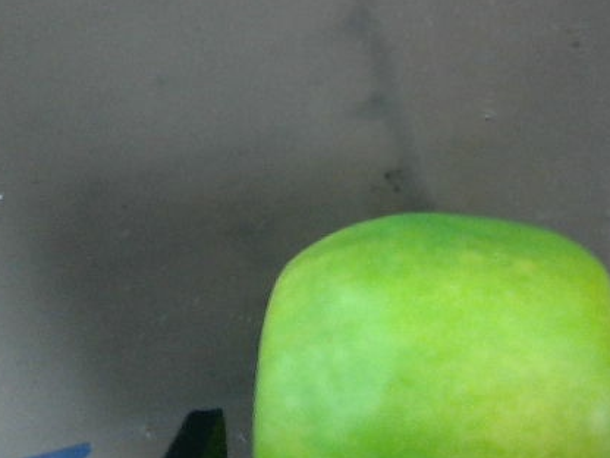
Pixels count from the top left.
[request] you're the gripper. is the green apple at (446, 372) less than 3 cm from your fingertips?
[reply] no
